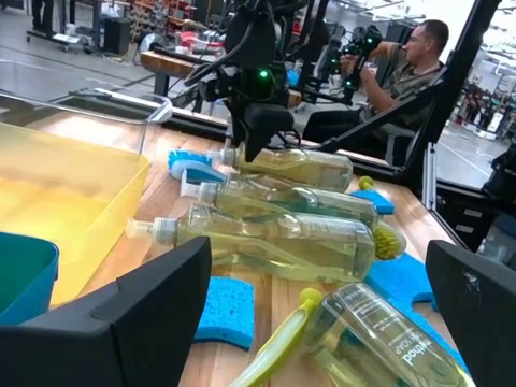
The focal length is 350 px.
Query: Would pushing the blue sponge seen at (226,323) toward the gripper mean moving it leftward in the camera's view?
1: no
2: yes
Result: 1
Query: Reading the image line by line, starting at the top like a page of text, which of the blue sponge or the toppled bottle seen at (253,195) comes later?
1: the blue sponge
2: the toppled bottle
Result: 1
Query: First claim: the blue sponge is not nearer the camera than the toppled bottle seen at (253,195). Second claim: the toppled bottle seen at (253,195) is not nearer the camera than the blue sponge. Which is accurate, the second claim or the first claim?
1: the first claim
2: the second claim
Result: 2
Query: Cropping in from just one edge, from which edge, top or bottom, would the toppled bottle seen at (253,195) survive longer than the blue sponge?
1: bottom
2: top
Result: 1
